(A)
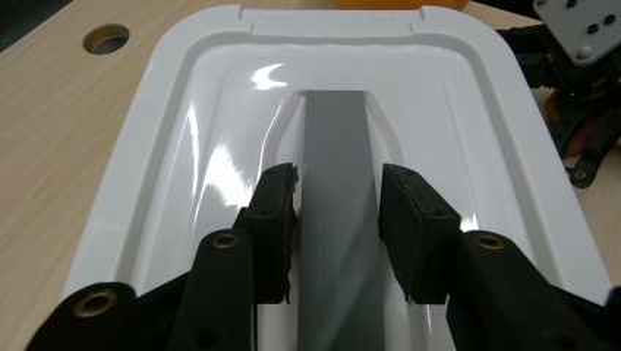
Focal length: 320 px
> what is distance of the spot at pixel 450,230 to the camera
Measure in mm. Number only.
75
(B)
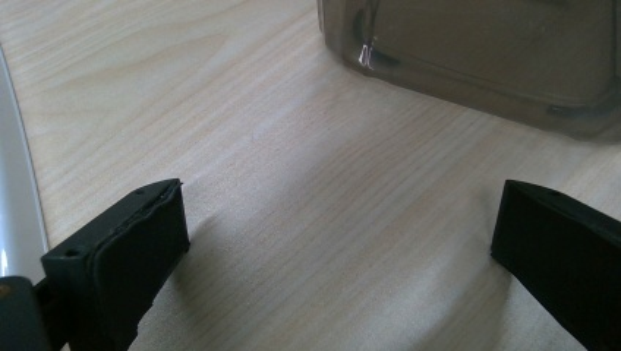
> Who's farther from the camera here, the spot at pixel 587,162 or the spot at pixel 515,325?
spot at pixel 587,162
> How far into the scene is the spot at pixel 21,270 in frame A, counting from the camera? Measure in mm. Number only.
233
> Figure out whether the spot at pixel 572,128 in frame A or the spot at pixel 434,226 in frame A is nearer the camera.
spot at pixel 434,226 in frame A
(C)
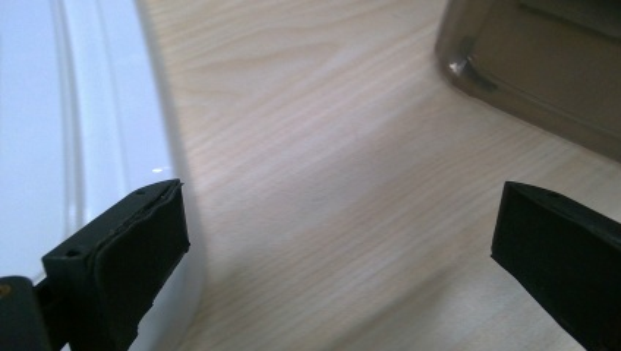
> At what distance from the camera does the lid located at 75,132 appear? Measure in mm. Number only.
135
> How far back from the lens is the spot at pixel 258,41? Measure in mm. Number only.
163
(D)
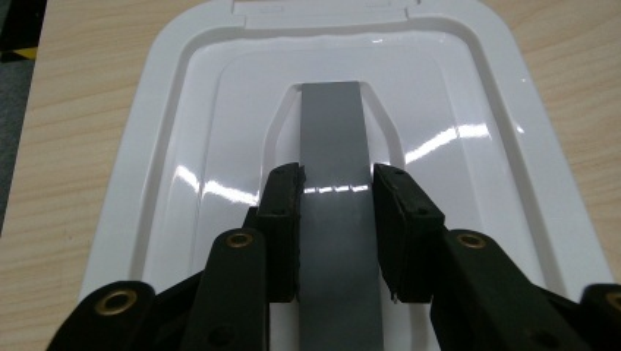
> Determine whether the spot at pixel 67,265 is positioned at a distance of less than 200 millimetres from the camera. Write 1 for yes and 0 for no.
1
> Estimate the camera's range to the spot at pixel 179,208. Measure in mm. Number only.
126
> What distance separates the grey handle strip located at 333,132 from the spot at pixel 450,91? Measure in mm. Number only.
68
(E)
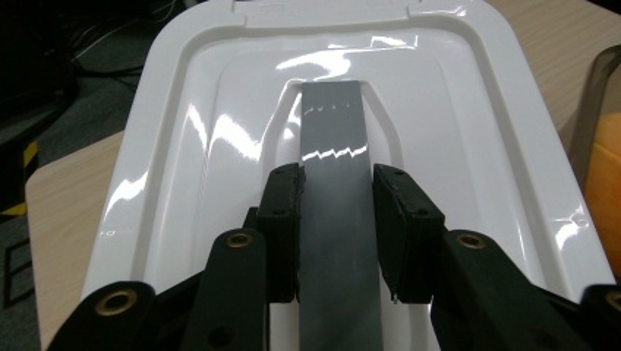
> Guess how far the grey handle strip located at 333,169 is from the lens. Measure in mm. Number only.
100
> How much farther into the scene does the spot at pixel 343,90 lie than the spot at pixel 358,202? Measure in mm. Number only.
27
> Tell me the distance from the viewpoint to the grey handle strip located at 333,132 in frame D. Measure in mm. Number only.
108
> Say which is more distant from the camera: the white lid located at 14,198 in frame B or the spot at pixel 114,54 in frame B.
spot at pixel 114,54 in frame B
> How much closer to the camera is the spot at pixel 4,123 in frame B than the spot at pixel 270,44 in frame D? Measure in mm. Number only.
35
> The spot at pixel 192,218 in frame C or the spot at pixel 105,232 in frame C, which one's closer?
spot at pixel 105,232 in frame C
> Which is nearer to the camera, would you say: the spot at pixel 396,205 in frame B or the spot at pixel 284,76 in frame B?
spot at pixel 396,205 in frame B
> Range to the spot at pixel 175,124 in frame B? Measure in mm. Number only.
121
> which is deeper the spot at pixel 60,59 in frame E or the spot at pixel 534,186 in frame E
spot at pixel 60,59 in frame E
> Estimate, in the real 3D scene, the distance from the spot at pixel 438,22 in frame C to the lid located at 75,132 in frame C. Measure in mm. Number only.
186
